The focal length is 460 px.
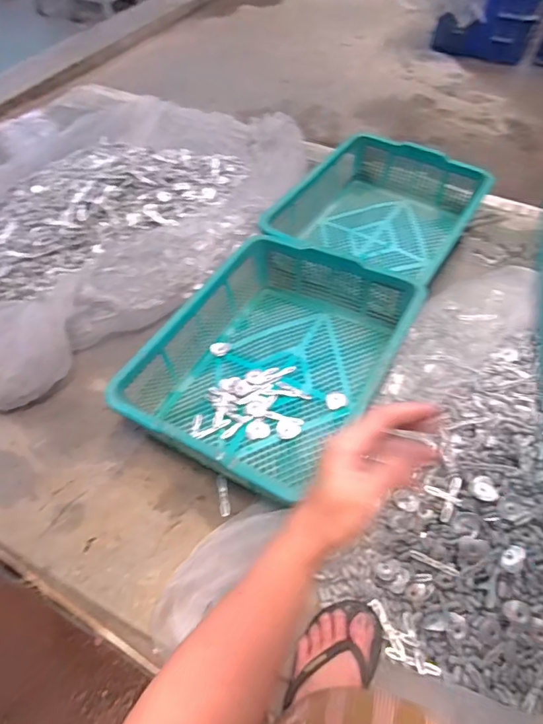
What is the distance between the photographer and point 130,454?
786 millimetres

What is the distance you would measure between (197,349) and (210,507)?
1.002 ft

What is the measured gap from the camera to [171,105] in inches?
56.71

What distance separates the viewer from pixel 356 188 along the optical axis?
4.109ft

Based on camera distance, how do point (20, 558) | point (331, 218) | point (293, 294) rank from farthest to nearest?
point (331, 218) > point (293, 294) > point (20, 558)

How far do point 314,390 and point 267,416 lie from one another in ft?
0.335

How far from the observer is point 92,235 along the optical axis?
101.3cm

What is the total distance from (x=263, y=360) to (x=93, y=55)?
1878 millimetres

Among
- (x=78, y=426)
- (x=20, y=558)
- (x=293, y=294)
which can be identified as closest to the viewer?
(x=20, y=558)

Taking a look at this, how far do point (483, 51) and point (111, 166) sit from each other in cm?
185.7

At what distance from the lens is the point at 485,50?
2035 mm

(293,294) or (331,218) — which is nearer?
(293,294)

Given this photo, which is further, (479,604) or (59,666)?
(59,666)

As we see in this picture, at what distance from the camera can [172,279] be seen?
1.017 m

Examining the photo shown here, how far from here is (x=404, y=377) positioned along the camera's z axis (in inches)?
32.32

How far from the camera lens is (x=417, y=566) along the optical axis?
25.83 inches

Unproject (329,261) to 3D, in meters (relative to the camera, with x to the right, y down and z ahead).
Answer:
(0.116, -0.203, 0.927)

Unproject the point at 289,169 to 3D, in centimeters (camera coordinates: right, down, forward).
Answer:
(5.0, -52.6, 126.0)

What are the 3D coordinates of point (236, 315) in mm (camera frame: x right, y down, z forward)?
(-74, -98, 970)

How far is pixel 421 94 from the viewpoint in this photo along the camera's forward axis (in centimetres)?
184.0

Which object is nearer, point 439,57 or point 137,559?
point 137,559

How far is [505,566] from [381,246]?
28.72 inches

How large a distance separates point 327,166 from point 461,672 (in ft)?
3.393
